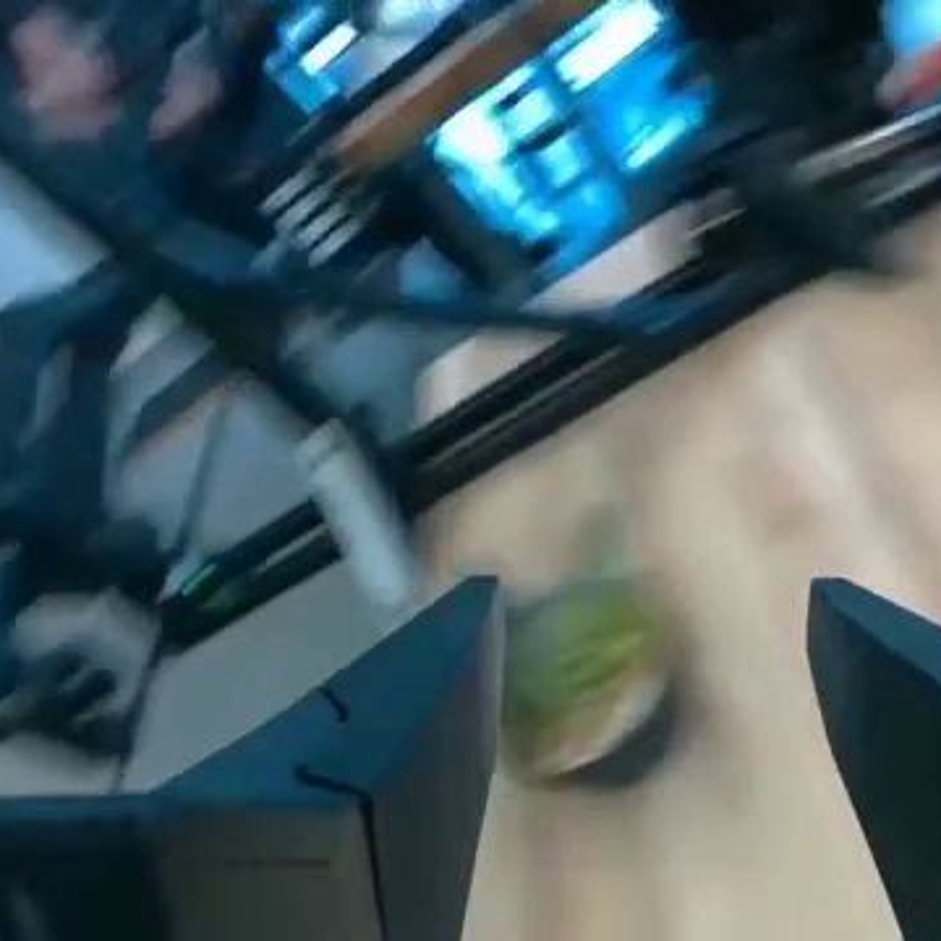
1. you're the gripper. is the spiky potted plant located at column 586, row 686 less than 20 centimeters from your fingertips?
no
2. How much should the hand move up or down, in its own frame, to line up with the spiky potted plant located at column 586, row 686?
down 17.3 centimeters
